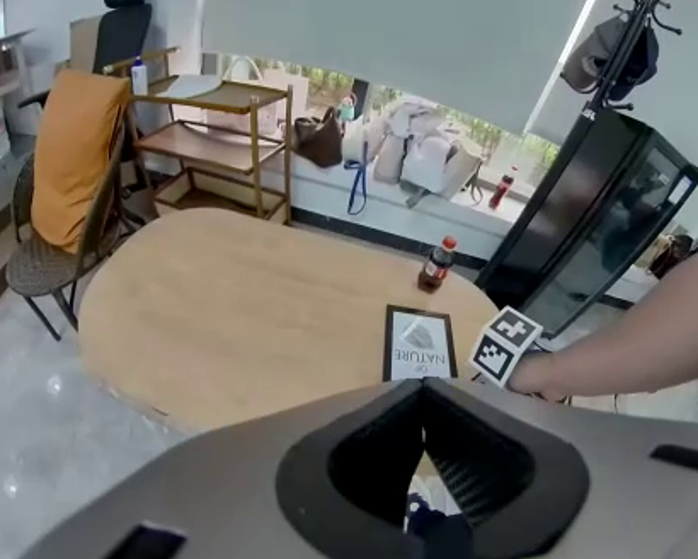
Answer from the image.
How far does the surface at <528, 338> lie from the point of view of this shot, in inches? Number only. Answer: 11.4
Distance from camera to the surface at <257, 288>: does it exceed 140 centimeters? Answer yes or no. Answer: no
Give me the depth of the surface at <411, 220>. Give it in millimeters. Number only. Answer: 1231
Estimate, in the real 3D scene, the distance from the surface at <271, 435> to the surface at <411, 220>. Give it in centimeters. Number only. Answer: 124.7
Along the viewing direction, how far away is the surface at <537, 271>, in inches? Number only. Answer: 33.8
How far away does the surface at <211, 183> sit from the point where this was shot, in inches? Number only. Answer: 52.9
